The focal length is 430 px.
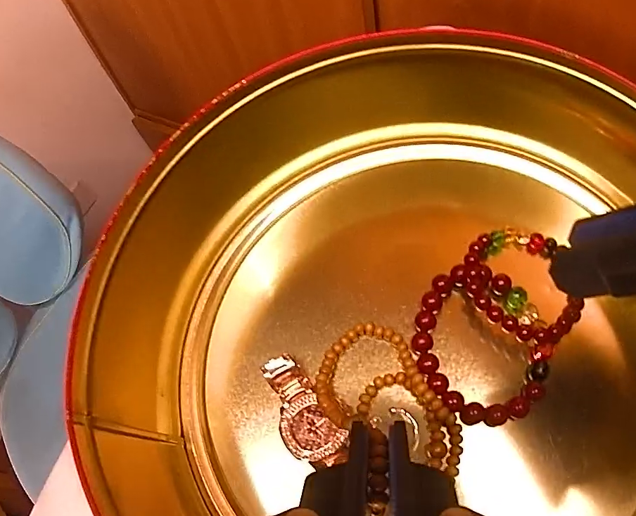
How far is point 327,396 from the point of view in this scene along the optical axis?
7.03 inches

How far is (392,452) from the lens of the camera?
0.100m

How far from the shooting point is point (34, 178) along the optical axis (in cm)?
52.7

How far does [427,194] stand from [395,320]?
7.4 centimetres

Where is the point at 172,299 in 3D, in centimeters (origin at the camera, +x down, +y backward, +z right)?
(1.8, -19.7, -6.9)

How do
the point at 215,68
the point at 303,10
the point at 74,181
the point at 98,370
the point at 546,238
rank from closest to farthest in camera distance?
the point at 98,370 → the point at 546,238 → the point at 303,10 → the point at 215,68 → the point at 74,181

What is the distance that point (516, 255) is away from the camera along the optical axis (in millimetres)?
196

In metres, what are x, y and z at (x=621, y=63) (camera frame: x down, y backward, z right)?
(-0.182, -0.276, 0.246)

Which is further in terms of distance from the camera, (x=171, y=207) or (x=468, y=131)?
(x=468, y=131)

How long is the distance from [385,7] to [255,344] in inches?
14.89

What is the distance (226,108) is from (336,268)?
0.094m

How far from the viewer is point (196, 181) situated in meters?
0.193

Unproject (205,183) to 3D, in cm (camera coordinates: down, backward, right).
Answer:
(-3.6, -19.8, -5.3)

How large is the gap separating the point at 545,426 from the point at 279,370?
0.394 feet

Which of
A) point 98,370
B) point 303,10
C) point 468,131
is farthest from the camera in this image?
point 303,10

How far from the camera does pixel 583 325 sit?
0.568 ft

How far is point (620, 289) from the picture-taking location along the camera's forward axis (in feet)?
0.328

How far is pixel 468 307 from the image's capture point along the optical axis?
0.622 feet

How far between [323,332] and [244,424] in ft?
0.187

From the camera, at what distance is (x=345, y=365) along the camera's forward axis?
7.44 inches

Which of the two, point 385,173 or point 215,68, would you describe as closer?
point 385,173

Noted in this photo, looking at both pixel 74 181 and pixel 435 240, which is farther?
pixel 74 181

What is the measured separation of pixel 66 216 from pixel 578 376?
26.81 inches
